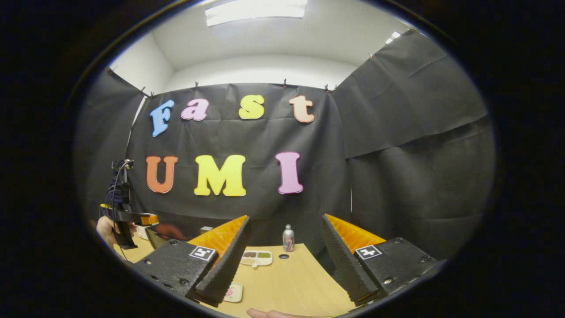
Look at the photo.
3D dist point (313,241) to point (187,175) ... 0.98 m.
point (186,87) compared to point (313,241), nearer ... Point (313,241).
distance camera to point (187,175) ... 0.79 m.
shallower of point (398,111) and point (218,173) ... Point (398,111).
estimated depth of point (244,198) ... 0.84 m.
